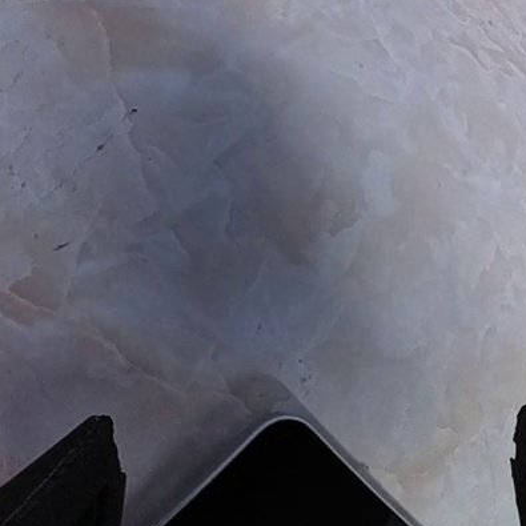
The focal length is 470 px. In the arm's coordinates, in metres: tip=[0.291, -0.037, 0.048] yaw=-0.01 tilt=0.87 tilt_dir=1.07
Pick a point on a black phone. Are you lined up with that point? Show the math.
Black phone: pixel (286, 480)
Spot straight below the gripper: (244, 417)
Error right in the picture ≈ 0.008 m
Error up in the picture ≈ -0.019 m
Picture right, in the arm's axes = (cos(yaw), sin(yaw)) = (cos(-0.01), sin(-0.01)) = (1.000, -0.010)
Picture up, in the arm's axes = (-sin(yaw), cos(yaw)) = (0.010, 1.000)
Move = error right · picture right + error up · picture up = 0.008 · (1.000, -0.010) + (-0.019) · (0.010, 1.000) = (0.008, -0.019) m
Target = tip + move = (0.291, -0.037) + (0.008, -0.019) = (0.299, -0.056) m
Distance to move = √(0.008² + (-0.019)²) = 0.021 m
Lined up (within 0.02 m)? 0.021 ≥ 0.02, so no
